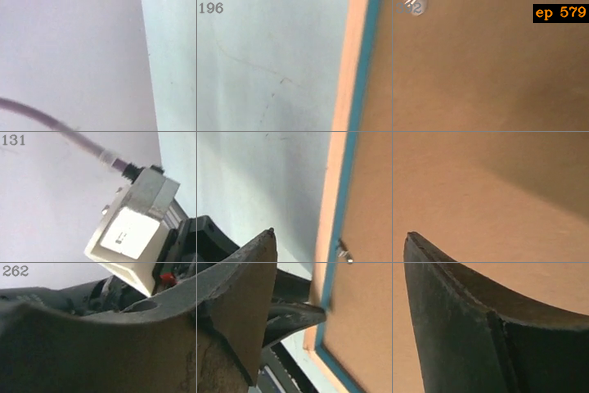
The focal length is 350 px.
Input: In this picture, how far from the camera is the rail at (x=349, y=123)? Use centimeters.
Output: The rail at (x=349, y=123) sits about 22.2 cm away.
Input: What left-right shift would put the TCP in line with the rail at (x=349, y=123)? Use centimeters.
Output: Roughly 0.6 cm to the right for the rail at (x=349, y=123).
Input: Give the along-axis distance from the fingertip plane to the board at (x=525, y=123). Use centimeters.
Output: Looks like 3.5 cm.
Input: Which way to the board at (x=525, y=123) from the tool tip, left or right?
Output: Pretty sure it's right.
